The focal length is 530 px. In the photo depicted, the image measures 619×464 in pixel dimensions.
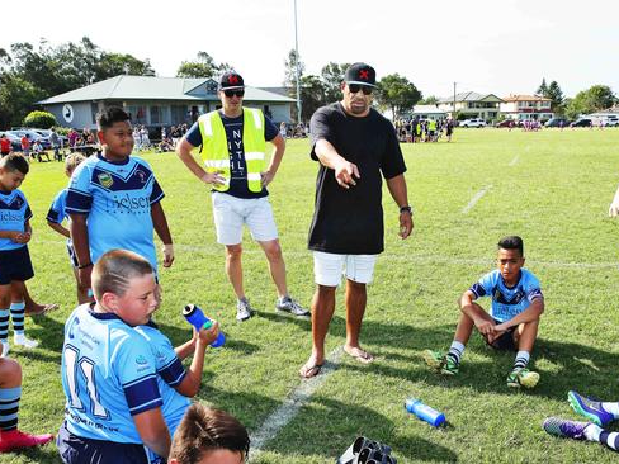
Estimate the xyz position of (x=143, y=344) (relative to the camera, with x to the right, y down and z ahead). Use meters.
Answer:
(-0.72, 0.49, 2.35)

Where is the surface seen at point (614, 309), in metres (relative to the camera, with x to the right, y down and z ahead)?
(3.25, 0.83, 5.56)

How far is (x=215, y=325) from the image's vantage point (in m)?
2.67

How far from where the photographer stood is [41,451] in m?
3.57

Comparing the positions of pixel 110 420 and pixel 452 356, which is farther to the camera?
pixel 452 356

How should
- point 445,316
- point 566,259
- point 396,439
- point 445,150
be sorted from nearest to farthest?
point 396,439 → point 445,316 → point 566,259 → point 445,150

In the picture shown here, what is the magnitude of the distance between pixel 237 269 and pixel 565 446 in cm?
366

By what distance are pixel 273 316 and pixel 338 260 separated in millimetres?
1617

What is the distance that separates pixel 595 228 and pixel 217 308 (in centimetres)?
673

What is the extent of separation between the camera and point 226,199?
5.76m

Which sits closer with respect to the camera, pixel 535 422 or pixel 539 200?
pixel 535 422

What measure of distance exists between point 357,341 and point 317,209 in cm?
127

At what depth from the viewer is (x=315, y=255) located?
459 centimetres

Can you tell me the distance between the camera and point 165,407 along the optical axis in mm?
2723

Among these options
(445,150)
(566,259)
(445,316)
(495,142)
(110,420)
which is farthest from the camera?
(495,142)

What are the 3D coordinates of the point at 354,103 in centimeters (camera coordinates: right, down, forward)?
(36, -101, 419)

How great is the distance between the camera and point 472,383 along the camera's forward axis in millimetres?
4194

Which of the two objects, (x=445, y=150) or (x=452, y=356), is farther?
(x=445, y=150)

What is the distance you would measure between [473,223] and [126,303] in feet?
27.4

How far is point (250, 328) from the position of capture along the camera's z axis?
5484 millimetres

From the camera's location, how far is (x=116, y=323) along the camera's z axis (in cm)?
237

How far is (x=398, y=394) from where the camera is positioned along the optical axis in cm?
407

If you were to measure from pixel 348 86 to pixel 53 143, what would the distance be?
1230 inches
